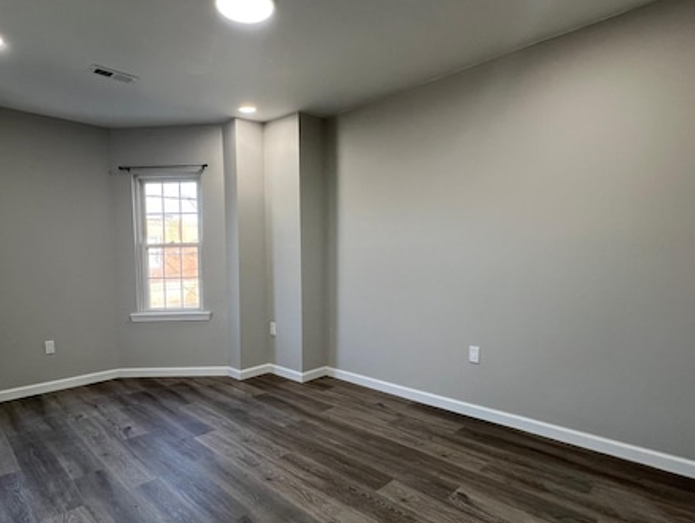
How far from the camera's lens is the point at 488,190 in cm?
303

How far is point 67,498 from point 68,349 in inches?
84.5

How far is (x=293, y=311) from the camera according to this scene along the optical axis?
12.9 feet

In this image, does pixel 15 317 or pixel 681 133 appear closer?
pixel 681 133

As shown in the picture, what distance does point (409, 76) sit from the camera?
3.16 metres

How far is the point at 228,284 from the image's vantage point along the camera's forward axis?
13.3 feet

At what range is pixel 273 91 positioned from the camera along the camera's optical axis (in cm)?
325

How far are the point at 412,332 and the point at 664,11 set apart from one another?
246cm

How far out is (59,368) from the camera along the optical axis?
3.58m

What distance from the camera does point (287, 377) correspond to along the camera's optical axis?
3.96m

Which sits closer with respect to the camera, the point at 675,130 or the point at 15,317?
the point at 675,130

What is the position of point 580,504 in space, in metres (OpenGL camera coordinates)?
(1.12, -1.19, -2.06)

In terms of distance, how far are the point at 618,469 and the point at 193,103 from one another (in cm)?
391

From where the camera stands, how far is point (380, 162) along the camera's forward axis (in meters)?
3.63

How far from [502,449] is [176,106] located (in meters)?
3.62

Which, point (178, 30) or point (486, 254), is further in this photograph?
point (486, 254)

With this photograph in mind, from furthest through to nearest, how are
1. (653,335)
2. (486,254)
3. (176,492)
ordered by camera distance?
(486,254), (653,335), (176,492)

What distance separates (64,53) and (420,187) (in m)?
2.62

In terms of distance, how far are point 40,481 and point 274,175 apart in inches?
119

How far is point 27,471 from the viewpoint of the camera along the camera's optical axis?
2.16 meters

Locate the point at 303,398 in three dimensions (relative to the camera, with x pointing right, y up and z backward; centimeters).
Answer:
(-40, -118, -343)

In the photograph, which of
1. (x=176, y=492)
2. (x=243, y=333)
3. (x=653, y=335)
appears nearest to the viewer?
(x=176, y=492)

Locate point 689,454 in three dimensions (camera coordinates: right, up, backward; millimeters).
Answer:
(1814, -1040, -2333)
